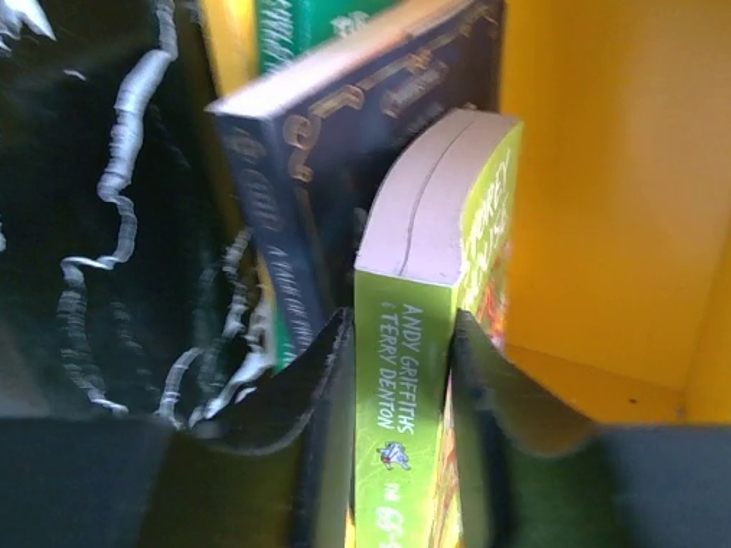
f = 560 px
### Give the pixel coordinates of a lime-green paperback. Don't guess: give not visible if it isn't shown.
(428, 335)

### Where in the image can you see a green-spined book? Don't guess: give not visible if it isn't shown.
(306, 15)

